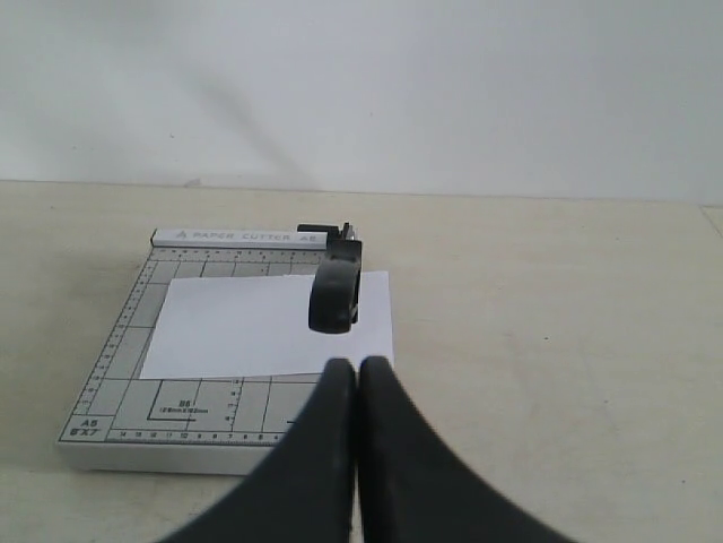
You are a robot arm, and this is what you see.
Query: Please tell me the depth of the spot at (555, 240) as seen from the camera. [cm]
Result: 60.3 centimetres
Query: Does the spot at (517, 230) sit beyond the 81 centimetres mark from the camera? Write 1 for yes and 0 for no.
Result: 0
Query: In this picture, how far from the camera is the spot at (661, 354), in cm?
Result: 47.9 centimetres
Query: If I'm looking through this camera, how far away is the spot at (428, 200), in cm?
Result: 66.3 centimetres
Query: The spot at (385, 505) closer than 5 centimetres to the lens? Write 1 for yes and 0 for no.
Result: 0
Query: Can you tell how far the spot at (663, 63) is from the camera, in cm?
Result: 55.6 centimetres
Query: Estimate how far from the lens the spot at (231, 468) is. [cm]
Result: 38.0 centimetres
